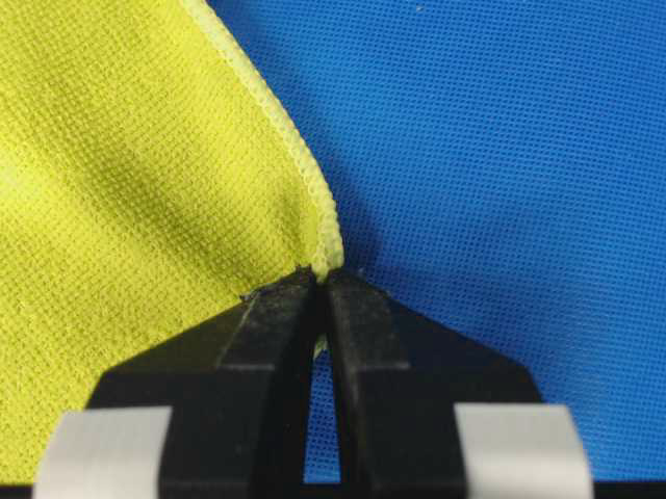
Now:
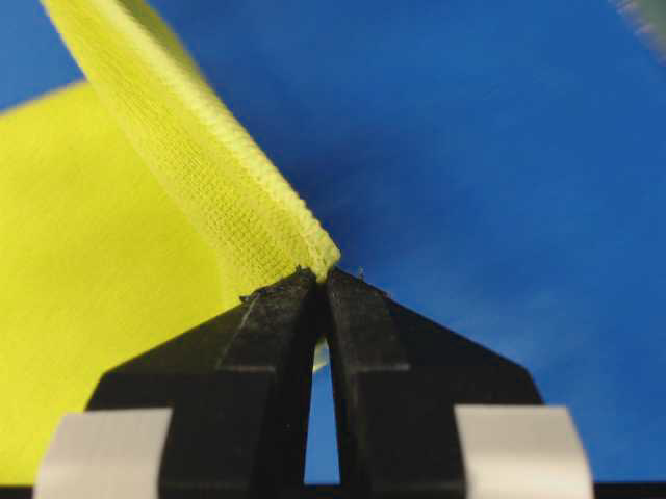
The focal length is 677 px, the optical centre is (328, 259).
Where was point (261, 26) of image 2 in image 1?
out of view
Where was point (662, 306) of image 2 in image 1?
out of view
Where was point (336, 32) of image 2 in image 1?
out of view
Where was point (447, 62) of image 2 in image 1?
out of view
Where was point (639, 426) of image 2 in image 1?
out of view
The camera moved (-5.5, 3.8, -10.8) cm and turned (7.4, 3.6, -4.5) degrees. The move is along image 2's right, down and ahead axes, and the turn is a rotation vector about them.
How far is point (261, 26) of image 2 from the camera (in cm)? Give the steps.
In image 1: out of view, so can't triangulate
Depth by eye ~ 31.0 cm
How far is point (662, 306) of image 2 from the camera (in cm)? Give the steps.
In image 1: out of view, so can't triangulate
Depth by eye ~ 29.2 cm
